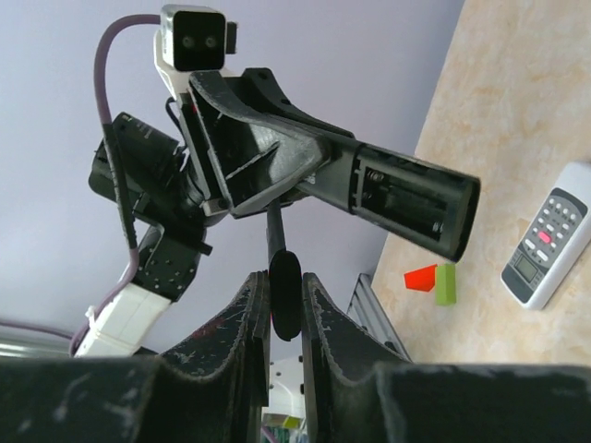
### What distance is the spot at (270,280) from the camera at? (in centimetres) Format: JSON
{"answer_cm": 14}

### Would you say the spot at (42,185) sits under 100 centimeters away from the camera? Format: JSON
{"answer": true}

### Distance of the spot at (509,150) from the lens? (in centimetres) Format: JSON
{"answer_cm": 45}

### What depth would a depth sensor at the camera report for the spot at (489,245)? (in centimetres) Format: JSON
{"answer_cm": 45}

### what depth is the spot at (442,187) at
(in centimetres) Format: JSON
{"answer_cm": 17}

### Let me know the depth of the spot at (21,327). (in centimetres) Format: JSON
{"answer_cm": 80}

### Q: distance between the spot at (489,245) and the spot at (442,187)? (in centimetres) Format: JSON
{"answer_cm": 33}

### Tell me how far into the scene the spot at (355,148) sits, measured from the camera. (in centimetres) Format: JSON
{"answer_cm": 20}

